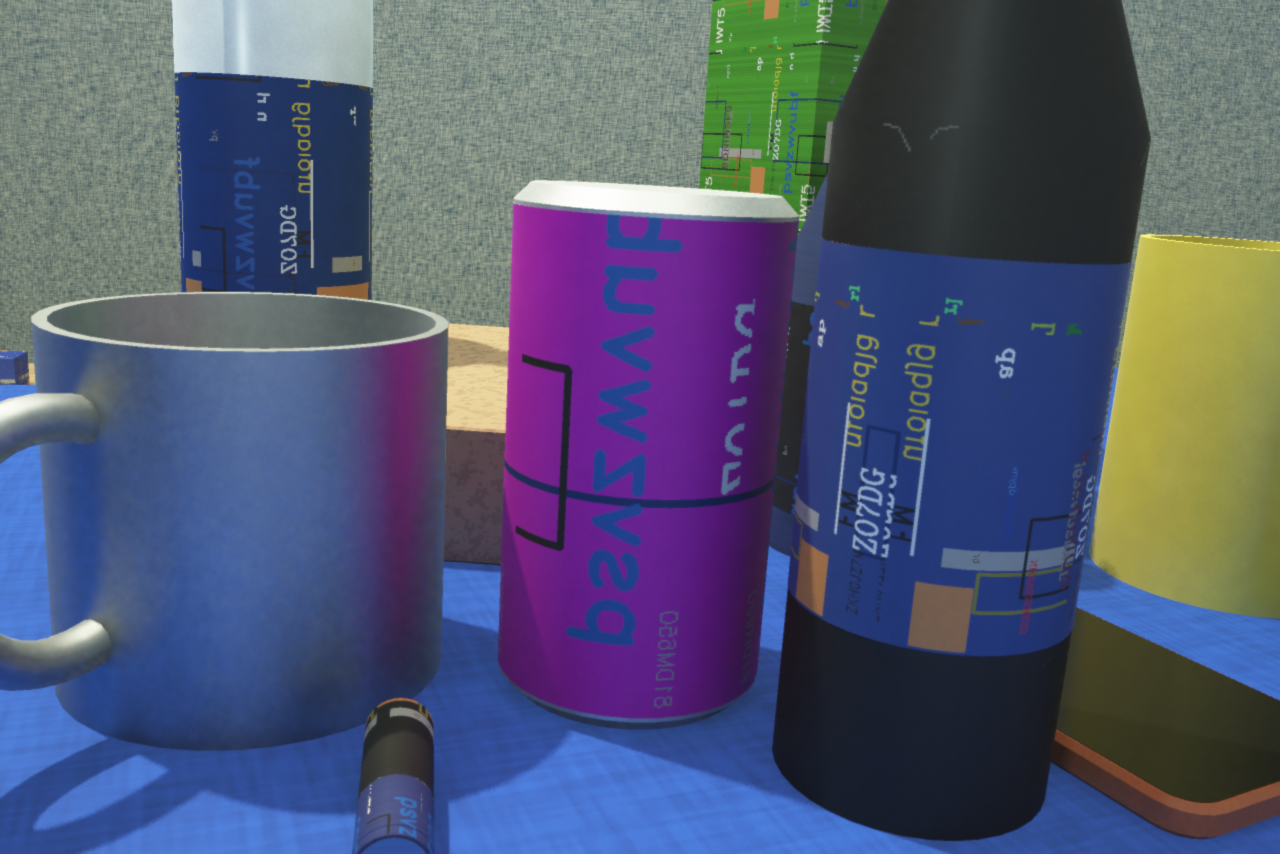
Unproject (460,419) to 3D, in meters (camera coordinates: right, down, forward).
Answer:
(-0.057, -0.002, 0.359)

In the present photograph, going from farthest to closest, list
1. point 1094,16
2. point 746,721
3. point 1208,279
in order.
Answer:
1. point 1208,279
2. point 746,721
3. point 1094,16

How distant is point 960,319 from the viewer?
0.662 ft

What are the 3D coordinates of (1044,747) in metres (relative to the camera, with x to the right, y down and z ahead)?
(0.083, 0.066, 0.231)

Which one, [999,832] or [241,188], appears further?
[241,188]

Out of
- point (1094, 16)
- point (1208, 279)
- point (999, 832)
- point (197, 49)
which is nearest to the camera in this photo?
point (1094, 16)

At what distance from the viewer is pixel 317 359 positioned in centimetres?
22.9

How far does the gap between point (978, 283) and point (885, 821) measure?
108 mm

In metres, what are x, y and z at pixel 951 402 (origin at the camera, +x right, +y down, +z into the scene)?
(0.057, -0.004, 0.205)

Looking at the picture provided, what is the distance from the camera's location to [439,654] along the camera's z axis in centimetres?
28.5

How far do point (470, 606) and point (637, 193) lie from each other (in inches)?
5.70

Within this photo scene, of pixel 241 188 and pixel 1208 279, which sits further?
pixel 241 188

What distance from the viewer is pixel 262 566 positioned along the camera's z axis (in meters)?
0.23

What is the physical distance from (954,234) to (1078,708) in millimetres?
131

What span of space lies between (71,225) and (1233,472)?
348.9 cm

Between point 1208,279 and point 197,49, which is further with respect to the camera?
point 197,49

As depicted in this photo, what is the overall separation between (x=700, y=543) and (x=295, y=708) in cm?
9.5

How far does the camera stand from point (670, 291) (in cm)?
23.4

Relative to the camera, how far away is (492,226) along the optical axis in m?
3.27

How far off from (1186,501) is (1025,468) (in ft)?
0.60

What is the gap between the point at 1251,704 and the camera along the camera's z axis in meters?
0.28

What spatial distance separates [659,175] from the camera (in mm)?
3233

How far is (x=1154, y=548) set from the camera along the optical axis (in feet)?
1.21
